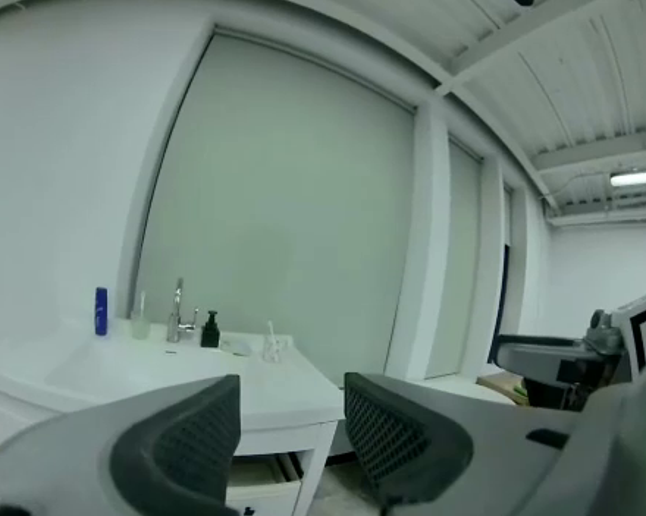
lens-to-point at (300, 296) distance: 1142mm
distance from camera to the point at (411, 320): 1365mm
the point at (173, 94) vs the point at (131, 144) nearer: the point at (131, 144)
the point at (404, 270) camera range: 1499mm
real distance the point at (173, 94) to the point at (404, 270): 1684mm
